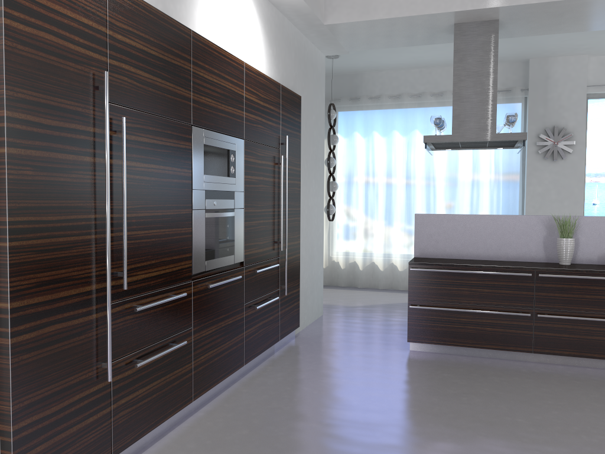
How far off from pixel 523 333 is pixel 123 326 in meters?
3.50

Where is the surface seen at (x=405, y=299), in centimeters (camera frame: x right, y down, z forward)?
(150, 106, 765)

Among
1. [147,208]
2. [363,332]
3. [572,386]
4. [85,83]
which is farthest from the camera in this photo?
[363,332]

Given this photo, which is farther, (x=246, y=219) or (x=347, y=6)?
(x=347, y=6)

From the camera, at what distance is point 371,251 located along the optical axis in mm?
8526

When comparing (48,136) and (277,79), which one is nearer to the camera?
(48,136)

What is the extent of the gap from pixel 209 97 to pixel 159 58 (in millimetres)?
596

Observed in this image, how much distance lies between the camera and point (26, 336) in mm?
2142

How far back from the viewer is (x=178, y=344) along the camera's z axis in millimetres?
3170

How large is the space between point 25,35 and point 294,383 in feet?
9.82

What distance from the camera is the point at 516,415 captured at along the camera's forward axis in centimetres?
351

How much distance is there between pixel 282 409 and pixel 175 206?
156cm

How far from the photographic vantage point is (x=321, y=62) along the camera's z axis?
626 cm

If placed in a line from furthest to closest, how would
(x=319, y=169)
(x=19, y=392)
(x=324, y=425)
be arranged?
(x=319, y=169) → (x=324, y=425) → (x=19, y=392)

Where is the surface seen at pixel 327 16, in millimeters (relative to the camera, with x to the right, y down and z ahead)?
(247, -2121, 5275)

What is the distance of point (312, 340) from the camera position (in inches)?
211

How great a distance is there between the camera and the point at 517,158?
774cm

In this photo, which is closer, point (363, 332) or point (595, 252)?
point (595, 252)

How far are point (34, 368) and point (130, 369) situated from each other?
0.67m

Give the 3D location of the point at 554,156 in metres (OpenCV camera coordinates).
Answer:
(3.60, -1.00, 7.48)

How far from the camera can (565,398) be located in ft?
12.5

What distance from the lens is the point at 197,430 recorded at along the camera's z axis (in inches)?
128

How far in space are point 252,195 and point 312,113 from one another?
6.72ft
